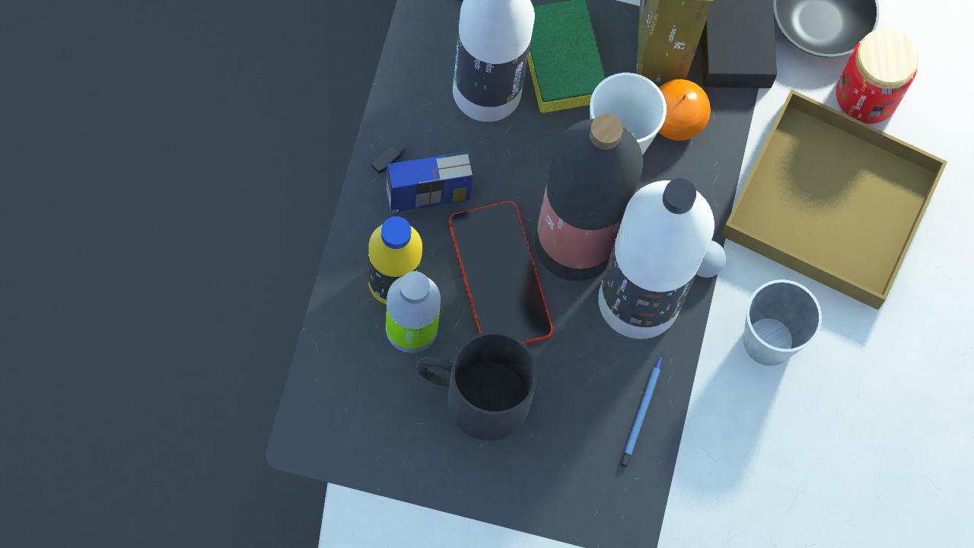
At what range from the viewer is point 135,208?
2987mm

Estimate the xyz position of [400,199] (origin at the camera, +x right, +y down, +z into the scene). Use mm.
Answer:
(-92, -79, 2254)

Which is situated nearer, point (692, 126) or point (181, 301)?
point (692, 126)

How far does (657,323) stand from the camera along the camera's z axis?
2210mm

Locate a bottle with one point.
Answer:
(587, 196)

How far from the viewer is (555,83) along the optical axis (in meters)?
2.309

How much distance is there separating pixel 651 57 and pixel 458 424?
0.452m

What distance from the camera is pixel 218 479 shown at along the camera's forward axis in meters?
2.865

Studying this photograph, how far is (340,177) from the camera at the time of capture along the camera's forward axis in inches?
118.86

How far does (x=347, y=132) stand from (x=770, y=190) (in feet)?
2.933

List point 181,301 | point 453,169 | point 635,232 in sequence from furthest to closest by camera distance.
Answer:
point 181,301 > point 453,169 > point 635,232

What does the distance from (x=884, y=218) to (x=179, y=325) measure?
1.066 m

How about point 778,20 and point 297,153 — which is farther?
point 297,153

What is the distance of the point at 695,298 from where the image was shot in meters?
2.273

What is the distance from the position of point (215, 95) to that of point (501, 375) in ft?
3.233

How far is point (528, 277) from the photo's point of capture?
226.2 centimetres

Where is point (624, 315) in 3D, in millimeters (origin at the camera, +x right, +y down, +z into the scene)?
(142, 43, 2201)

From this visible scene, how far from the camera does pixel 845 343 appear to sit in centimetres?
226.6
